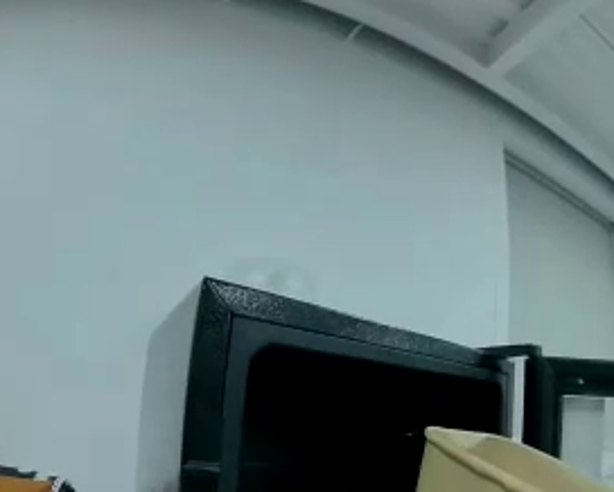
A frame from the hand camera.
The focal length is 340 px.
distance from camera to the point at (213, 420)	0.175 m
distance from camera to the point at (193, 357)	0.185 m
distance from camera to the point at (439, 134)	1.666 m
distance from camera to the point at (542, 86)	1.849 m
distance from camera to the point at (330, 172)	1.357 m
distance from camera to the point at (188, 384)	0.178 m
